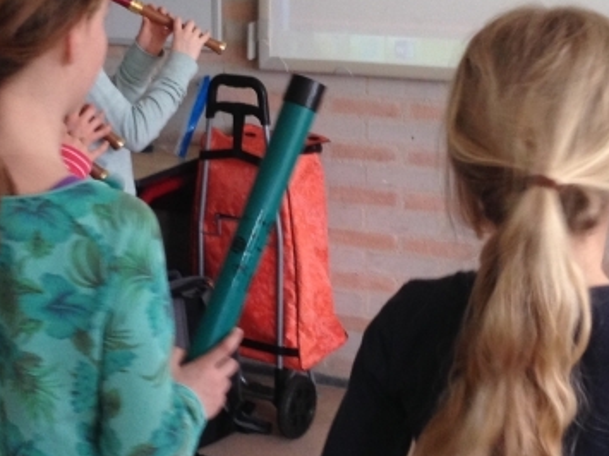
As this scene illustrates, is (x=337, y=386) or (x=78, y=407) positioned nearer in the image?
(x=78, y=407)

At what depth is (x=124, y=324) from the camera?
108 centimetres

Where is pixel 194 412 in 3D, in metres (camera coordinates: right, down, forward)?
(-0.12, 0.20, 1.15)

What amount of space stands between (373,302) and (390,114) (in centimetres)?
56

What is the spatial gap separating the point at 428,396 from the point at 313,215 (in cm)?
184

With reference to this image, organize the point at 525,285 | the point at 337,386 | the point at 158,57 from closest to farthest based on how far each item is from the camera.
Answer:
the point at 525,285
the point at 158,57
the point at 337,386

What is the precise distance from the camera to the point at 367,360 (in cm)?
102

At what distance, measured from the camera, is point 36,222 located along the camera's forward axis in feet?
3.48

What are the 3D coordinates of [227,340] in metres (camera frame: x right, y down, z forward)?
(-0.08, 0.11, 1.09)

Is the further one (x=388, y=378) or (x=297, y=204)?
(x=297, y=204)

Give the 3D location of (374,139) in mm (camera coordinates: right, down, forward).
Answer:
(196, -246, 2924)

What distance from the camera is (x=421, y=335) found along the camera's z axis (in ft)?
3.24

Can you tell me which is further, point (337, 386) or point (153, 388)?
point (337, 386)

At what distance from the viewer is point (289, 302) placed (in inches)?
109

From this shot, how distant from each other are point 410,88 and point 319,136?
0.29m

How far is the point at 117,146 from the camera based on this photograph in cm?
228

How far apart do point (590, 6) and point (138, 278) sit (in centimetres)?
179

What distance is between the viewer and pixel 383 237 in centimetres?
299

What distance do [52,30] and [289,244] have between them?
1673mm

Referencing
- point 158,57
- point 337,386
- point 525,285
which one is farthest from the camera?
point 337,386

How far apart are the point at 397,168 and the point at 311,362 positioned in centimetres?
58

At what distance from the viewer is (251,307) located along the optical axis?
2.83 m

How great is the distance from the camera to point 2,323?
3.61 feet
